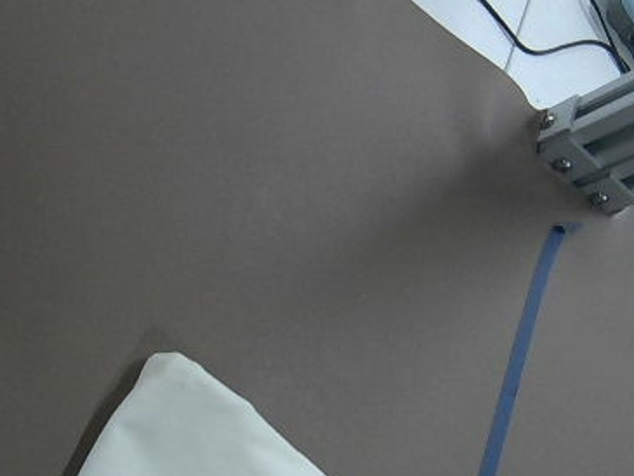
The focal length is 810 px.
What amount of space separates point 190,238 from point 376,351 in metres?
0.098

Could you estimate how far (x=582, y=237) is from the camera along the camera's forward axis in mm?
462

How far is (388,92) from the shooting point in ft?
1.336

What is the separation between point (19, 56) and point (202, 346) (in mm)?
128

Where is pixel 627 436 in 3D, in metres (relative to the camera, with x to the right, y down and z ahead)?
(0.168, 0.108, 0.439)

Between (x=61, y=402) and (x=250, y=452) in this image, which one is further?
(x=250, y=452)

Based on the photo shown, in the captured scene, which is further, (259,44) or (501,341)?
(501,341)

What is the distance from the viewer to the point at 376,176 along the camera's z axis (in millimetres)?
387

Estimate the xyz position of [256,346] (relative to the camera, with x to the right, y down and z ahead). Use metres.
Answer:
(-0.024, 0.044, 0.322)

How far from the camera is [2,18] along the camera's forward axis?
301mm

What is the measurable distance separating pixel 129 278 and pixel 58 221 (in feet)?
0.108

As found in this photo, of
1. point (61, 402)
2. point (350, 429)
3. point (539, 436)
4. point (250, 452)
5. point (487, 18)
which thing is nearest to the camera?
point (61, 402)

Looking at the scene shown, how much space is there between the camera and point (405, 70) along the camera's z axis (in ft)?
1.375

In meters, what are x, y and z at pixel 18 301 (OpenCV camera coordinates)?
(-0.103, 0.022, 0.273)

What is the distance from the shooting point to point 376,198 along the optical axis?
1.256 ft

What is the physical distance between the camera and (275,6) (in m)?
0.381

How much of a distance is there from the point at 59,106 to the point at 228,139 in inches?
2.83

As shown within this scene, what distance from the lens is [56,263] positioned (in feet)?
0.935

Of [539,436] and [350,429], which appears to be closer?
[350,429]

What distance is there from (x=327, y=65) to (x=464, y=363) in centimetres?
15.5

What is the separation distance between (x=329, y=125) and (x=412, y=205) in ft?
0.185

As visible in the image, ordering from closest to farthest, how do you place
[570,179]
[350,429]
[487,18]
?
1. [350,429]
2. [570,179]
3. [487,18]

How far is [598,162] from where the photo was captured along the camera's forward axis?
1.449 ft
